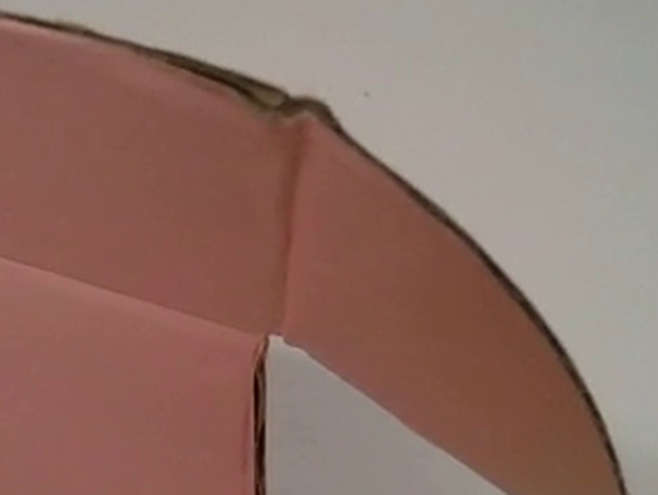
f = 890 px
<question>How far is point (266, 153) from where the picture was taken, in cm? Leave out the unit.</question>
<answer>7.8</answer>
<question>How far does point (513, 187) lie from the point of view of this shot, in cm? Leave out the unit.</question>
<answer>33.9</answer>
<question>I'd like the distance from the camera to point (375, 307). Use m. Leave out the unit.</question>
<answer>0.087</answer>
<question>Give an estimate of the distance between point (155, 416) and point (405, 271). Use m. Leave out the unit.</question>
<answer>0.048</answer>
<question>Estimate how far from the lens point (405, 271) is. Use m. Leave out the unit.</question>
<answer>0.082</answer>
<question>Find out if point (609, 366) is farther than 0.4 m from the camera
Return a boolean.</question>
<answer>false</answer>
